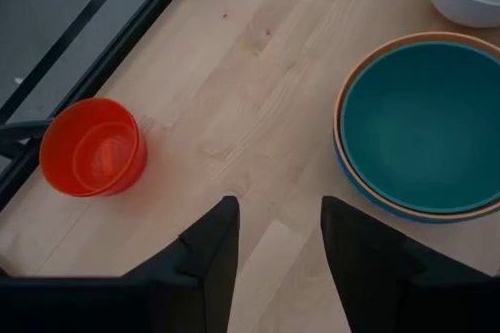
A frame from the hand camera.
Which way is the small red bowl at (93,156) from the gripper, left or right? left
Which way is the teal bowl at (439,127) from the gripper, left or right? right
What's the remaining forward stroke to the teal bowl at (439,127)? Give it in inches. approx. 8.8in
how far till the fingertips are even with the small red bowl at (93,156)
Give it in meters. approx. 0.292m
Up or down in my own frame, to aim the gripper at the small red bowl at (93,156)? down
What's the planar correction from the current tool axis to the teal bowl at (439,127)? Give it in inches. right 7.0in / down 1.1in
